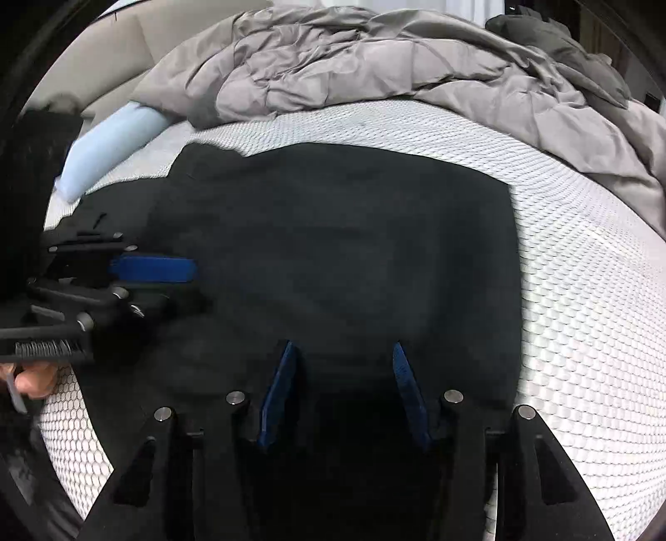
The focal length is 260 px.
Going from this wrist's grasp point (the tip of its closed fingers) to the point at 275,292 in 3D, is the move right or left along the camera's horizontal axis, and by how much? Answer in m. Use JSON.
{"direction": "left", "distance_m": 0.040}

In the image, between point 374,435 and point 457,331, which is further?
point 457,331

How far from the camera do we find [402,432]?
0.102 metres

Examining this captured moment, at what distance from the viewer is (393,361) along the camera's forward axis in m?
0.119

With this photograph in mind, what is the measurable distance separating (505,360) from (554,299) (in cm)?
7.2

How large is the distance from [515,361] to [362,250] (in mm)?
116

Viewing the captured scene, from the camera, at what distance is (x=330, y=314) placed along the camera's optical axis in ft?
0.456

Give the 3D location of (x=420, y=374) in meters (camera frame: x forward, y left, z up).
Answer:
(0.090, -0.030, -0.033)

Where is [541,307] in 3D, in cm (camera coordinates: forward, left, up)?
(13.5, -13.6, -1.5)

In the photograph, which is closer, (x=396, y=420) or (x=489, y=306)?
(x=396, y=420)

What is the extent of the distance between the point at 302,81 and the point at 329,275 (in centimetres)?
46.3

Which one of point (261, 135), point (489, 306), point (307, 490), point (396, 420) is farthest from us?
point (261, 135)

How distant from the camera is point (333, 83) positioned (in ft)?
1.241

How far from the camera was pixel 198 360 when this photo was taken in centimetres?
12.5

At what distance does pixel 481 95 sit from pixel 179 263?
504 millimetres

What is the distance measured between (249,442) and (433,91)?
0.547 metres

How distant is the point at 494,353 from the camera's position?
0.121 meters

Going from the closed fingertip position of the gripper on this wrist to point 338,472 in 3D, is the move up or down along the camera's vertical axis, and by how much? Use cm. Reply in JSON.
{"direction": "down", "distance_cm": 4.6}

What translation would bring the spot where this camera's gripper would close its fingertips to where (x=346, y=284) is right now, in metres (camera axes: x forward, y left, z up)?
(0.020, -0.002, 0.037)

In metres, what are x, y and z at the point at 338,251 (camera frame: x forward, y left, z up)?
(0.162, 0.002, 0.022)

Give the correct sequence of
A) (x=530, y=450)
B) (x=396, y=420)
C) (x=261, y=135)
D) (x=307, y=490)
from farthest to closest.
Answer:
(x=261, y=135)
(x=396, y=420)
(x=307, y=490)
(x=530, y=450)

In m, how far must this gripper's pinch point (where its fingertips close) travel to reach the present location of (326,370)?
0.012

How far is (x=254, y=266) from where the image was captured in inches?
6.30

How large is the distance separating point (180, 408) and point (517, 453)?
150 mm

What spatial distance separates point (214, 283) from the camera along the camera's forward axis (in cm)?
15.5

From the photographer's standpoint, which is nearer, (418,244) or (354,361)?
(354,361)

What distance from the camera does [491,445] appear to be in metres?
0.057
